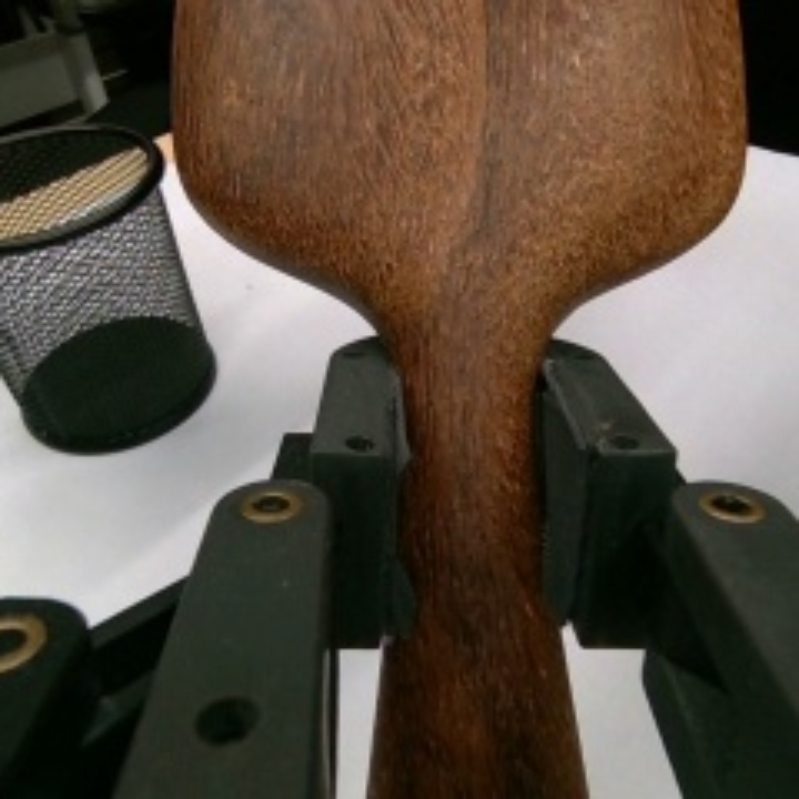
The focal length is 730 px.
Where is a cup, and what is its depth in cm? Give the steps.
Location: (44, 208)
Opposite edges: (13, 135), (96, 450)
Apparent size = sqrt((96 - 13)**2 + (450 - 135)**2) = 326 px
True size ~ 12.6 cm
Depth = focal length * true size / apparent size = 730 * 12.6 / 326 = 28.2 cm
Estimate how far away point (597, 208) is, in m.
0.085
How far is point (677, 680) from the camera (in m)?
0.070
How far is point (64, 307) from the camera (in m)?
0.243
